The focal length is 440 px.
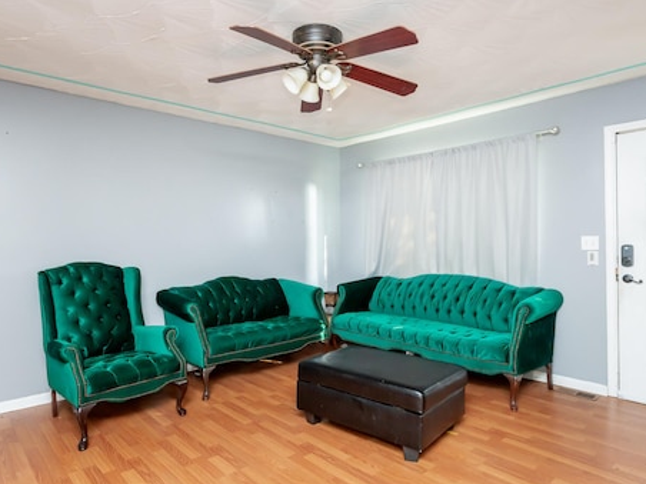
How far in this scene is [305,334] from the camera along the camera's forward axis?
4.35m

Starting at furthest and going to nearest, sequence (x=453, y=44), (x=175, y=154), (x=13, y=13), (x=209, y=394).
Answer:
(x=175, y=154)
(x=209, y=394)
(x=453, y=44)
(x=13, y=13)

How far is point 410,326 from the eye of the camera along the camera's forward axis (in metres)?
4.10

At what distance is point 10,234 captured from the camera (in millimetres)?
3325

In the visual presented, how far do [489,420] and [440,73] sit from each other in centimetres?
256

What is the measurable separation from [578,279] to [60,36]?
4216mm

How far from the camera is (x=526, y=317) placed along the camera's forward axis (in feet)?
11.0

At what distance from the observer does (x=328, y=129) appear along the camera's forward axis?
5.07m

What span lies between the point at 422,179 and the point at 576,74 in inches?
70.5

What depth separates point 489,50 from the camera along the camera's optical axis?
9.66 feet

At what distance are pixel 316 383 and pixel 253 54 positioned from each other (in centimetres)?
226

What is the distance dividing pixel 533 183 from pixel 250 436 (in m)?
3.20

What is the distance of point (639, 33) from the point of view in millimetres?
2724

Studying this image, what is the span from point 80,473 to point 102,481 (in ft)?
0.60

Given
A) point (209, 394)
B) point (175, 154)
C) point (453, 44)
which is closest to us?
point (453, 44)

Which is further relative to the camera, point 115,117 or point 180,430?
point 115,117

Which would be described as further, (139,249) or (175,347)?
(139,249)

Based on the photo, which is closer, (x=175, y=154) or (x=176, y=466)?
(x=176, y=466)

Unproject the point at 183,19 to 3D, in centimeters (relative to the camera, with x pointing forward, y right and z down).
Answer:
(243, -78, -124)

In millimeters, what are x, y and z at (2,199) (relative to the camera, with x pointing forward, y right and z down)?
(3291, -2450, -327)

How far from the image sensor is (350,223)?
5772 millimetres

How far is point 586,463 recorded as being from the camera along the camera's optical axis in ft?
8.34

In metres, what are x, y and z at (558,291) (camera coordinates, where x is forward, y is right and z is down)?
(3.82, 2.02, 0.43)
